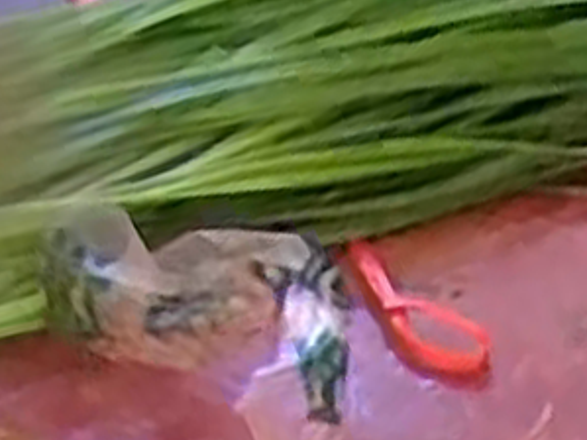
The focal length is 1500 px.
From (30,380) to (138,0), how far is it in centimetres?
16.7

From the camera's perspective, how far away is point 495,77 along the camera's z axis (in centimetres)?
51.8

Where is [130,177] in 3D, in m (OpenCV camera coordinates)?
(-0.047, -0.012, 0.442)

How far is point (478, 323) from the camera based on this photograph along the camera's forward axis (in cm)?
42.8

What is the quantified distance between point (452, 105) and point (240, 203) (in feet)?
0.303

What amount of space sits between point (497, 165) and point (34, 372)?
0.549 ft

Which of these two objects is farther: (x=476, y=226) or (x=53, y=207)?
(x=476, y=226)

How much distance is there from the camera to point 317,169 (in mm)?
468

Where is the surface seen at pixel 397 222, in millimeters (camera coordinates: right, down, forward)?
(33, 1, 473)

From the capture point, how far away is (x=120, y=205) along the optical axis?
43.1cm

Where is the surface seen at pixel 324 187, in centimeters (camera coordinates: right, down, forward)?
(1.0, -1.0, 46.6)

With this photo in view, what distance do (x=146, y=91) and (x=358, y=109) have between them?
0.224 ft

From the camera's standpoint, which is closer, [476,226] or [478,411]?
[478,411]

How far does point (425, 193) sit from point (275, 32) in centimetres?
8.4

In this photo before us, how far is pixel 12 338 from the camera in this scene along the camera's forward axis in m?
0.432

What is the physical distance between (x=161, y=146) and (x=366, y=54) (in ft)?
0.289

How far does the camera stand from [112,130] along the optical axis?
18.10 inches

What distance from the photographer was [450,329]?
0.423 m

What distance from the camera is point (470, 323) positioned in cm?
42.6

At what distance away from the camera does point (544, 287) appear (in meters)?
0.447

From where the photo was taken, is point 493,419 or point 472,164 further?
point 472,164
